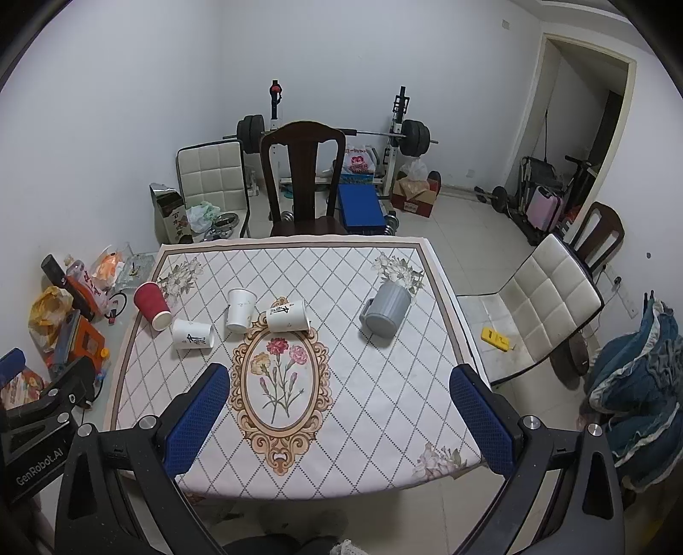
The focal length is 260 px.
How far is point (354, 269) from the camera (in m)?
0.736
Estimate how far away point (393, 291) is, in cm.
58.9
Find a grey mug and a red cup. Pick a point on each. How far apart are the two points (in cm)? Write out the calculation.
Grey mug: pixel (383, 313), depth ≈ 55.3 cm
Red cup: pixel (148, 297), depth ≈ 53.1 cm
Offset in the image plane ≈ 57.0 cm
Depth offset = 55.3 - 53.1 = 2.2 cm
Straight-line distance = sqrt(offset in the image plane^2 + depth offset^2) = sqrt(57.0^2 + 2.2^2) = 57.0 cm
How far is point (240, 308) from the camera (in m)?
0.555
